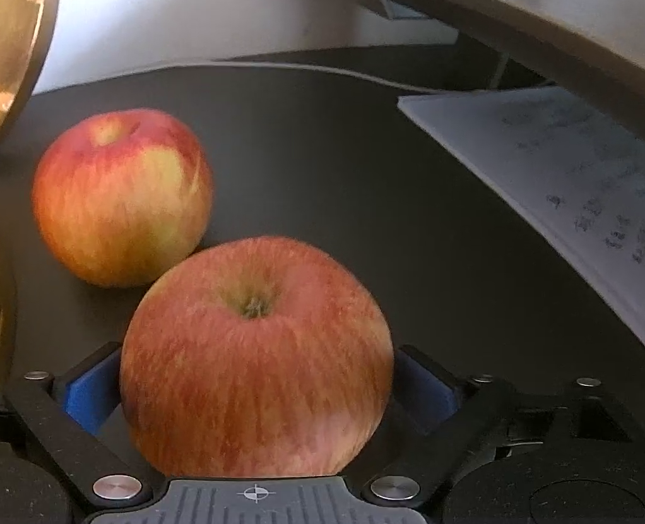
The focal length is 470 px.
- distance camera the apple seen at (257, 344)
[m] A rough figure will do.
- 0.10 meters
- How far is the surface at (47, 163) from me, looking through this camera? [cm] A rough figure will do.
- 17 centimeters
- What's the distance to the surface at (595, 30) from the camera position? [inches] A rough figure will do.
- 4 inches
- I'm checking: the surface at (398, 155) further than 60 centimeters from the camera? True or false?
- false
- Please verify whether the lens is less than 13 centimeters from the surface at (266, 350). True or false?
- true
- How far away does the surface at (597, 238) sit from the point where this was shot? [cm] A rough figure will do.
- 25 centimeters
